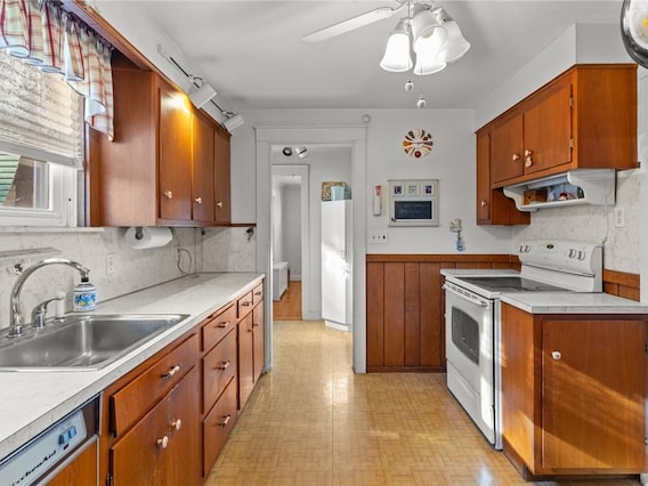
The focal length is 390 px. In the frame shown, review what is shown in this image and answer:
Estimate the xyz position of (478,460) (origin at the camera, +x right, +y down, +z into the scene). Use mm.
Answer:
(856, 1204, 2132)

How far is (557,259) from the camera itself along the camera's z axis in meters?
2.46

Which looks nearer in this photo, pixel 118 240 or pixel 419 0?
pixel 419 0

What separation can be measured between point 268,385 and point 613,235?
103 inches

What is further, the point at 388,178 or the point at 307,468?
the point at 388,178

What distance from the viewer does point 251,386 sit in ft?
9.47

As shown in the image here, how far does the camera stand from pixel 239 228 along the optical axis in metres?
3.50

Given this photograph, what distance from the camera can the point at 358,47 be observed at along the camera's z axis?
2.27 meters

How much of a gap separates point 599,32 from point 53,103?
2.67 metres

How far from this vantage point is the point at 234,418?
2.46 m

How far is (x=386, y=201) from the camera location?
3.46 m

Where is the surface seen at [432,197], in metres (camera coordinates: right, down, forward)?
(0.97, -0.40, 3.44)

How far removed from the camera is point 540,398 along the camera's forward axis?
1.85 m

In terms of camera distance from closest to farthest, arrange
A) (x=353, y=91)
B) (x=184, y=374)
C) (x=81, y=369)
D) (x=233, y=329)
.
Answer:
(x=81, y=369) < (x=184, y=374) < (x=233, y=329) < (x=353, y=91)

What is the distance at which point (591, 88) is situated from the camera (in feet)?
6.54

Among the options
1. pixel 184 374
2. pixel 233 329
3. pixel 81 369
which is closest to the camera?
pixel 81 369

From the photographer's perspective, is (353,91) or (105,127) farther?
(353,91)

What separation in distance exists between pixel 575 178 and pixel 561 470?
4.86 ft

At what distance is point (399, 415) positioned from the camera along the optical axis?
2.64m

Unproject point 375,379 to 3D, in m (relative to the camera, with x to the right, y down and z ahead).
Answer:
(0.45, 1.17, 3.32)

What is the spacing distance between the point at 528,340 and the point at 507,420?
22.0 inches

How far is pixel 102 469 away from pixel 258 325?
214 cm

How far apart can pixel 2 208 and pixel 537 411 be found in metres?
2.46
